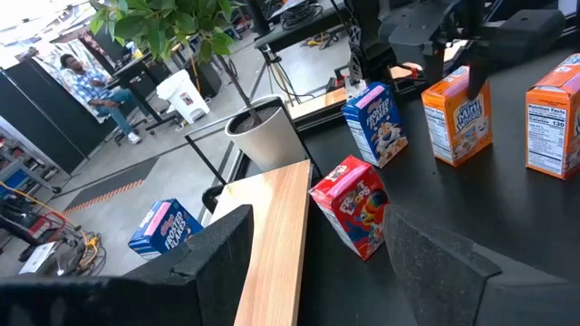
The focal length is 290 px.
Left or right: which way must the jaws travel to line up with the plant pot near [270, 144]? Left
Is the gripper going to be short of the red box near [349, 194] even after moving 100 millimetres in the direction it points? Yes
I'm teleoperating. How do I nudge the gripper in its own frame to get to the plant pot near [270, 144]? 53 millimetres left, 94 millimetres down, 430 millimetres forward
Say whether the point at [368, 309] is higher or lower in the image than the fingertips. Lower
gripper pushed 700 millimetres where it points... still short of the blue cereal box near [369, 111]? No
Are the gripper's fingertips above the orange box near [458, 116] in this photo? No
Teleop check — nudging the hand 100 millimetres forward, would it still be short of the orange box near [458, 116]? Yes
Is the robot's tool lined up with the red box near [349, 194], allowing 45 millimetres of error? No
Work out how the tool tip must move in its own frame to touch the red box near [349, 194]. 54 millimetres right, 91 millimetres down, 211 millimetres forward
